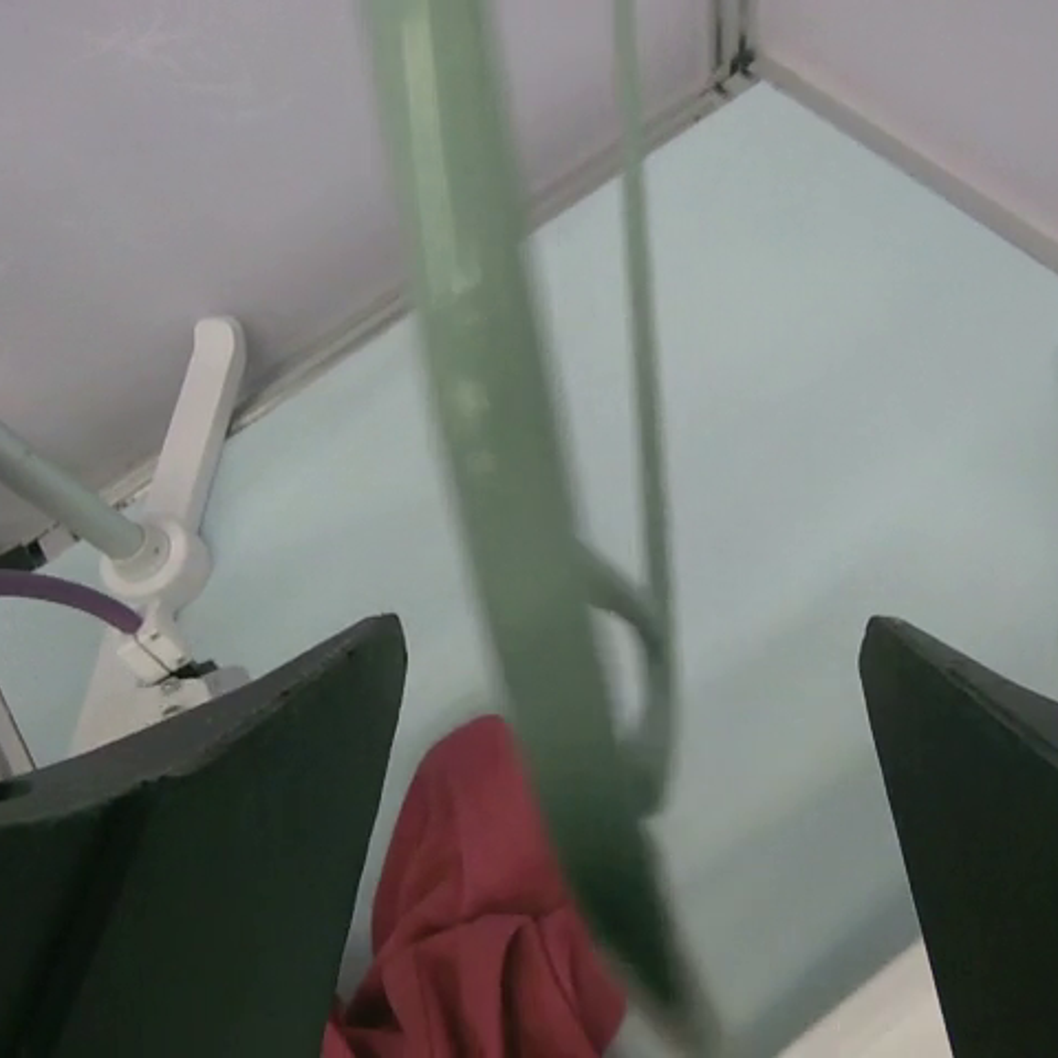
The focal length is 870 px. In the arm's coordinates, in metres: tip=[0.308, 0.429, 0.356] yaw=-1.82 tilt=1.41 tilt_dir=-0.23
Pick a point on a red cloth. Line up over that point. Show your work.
Red cloth: pixel (488, 970)
Going straight down, the gripper lands at: (707, 888)
Offset right in the picture ≈ -0.095 m
Offset up in the picture ≈ -0.039 m
Picture right, in the arm's axes = (cos(yaw), sin(yaw)) = (cos(-1.82), sin(-1.82)) = (-0.247, -0.969)
Picture up, in the arm's axes = (-sin(yaw), cos(yaw)) = (0.969, -0.247)
Move = offset right × picture right + offset up × picture up = -0.095 × (-0.247, -0.969) + (-0.039) × (0.969, -0.247) = (-0.014, 0.102) m
New position = tip + move = (0.308, 0.429) + (-0.014, 0.102) = (0.294, 0.531) m
Length of the move = √((-0.014)² + 0.102²) = 0.103 m
Lined up before the move (within 0.02 m)? 0.103 ≥ 0.02, so no
